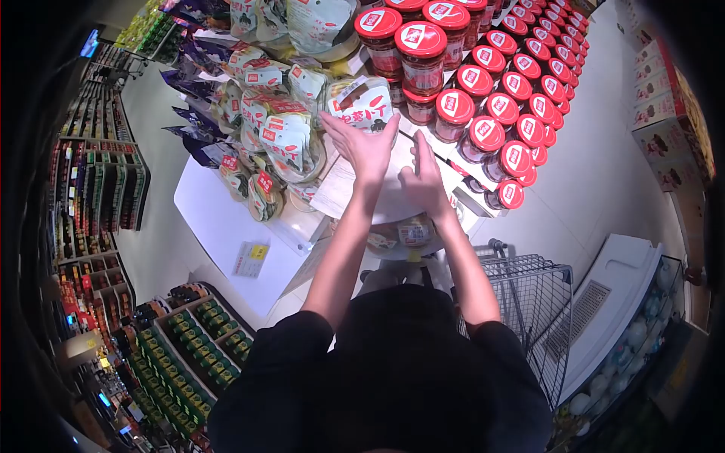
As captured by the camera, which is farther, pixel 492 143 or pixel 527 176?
pixel 527 176

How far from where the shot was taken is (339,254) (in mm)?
371

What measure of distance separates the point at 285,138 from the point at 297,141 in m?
0.029

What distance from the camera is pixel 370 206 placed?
0.372m

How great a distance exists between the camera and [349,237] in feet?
1.213

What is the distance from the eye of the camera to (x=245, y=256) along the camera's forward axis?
2.348 feet

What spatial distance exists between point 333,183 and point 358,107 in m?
0.202

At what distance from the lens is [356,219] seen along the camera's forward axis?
36.9 centimetres

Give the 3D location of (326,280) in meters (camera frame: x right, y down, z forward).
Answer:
(-0.067, 0.073, 0.370)

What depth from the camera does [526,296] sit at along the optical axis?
0.832 m

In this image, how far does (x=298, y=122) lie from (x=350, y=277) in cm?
28.9

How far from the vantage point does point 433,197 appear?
1.227ft

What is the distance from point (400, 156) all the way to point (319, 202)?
20.8 cm

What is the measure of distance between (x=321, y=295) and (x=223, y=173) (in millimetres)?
505

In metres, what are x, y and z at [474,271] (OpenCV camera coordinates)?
(0.183, 0.062, 0.369)

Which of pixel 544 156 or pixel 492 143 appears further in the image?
pixel 544 156

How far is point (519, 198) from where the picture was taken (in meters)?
0.435

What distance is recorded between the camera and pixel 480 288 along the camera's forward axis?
14.41 inches

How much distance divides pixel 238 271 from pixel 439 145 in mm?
737

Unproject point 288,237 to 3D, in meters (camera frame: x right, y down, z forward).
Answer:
(-0.261, 0.006, 0.733)
